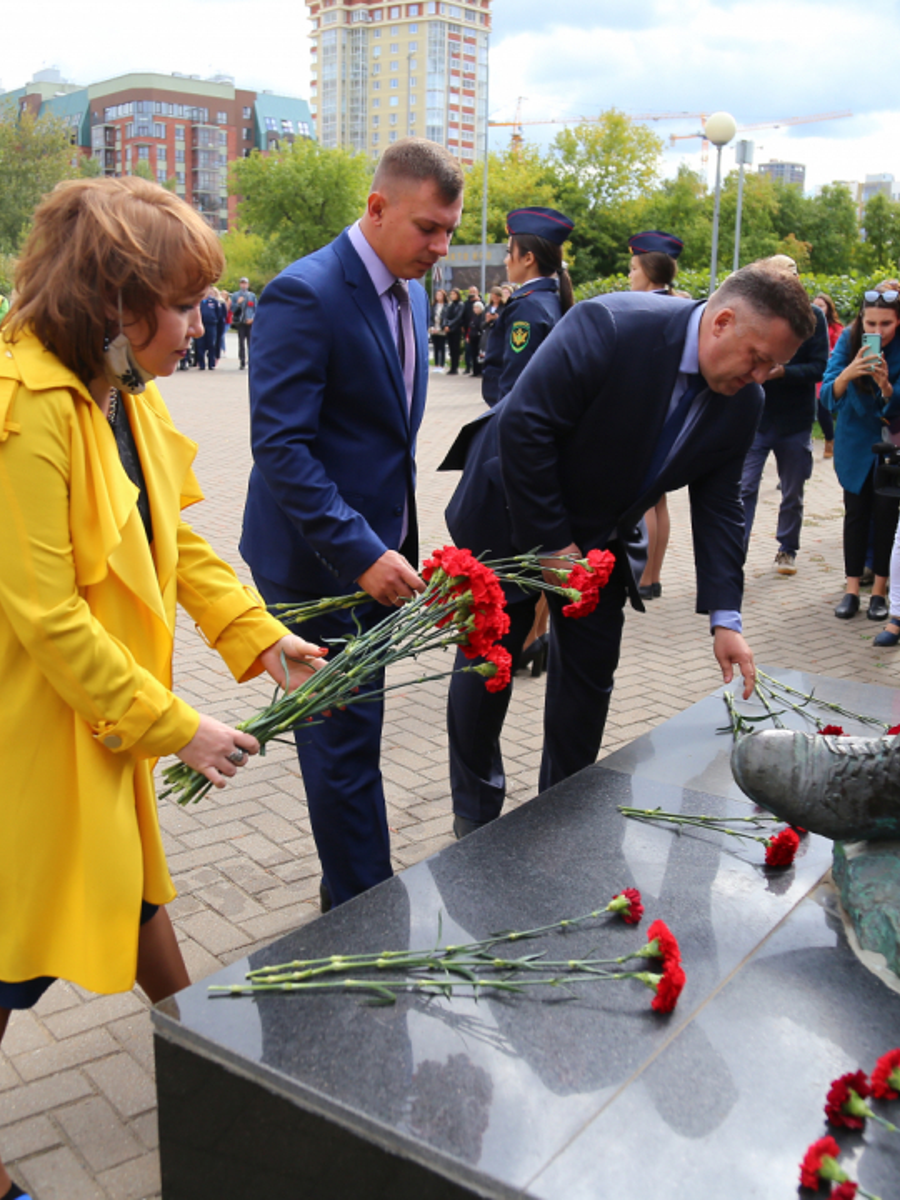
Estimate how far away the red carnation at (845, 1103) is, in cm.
194.9
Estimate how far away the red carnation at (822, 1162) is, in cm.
179.9
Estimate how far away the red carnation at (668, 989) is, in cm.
223.8
